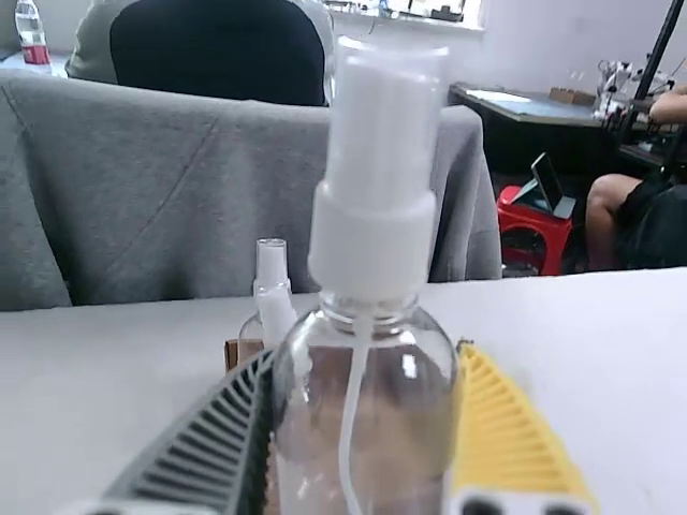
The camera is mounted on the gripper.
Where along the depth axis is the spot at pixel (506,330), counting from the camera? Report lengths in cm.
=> around 50.5 centimetres
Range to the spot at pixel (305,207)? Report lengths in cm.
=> around 53.6 centimetres
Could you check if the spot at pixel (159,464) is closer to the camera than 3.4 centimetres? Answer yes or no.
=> no
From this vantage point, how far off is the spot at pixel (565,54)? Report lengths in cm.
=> around 272.3 centimetres
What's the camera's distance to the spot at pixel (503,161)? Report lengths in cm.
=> around 206.3 centimetres
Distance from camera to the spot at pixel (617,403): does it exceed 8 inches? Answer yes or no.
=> yes
